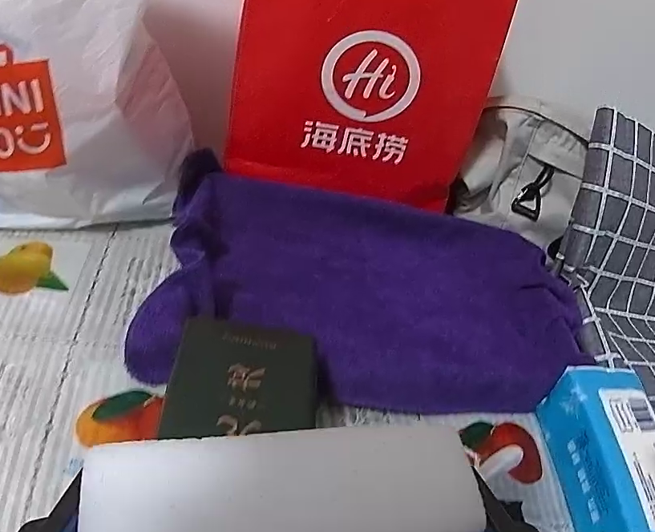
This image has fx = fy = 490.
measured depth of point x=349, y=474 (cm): 9
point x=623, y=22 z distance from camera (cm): 50
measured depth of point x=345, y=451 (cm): 9
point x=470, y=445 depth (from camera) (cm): 33
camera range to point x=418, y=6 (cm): 37
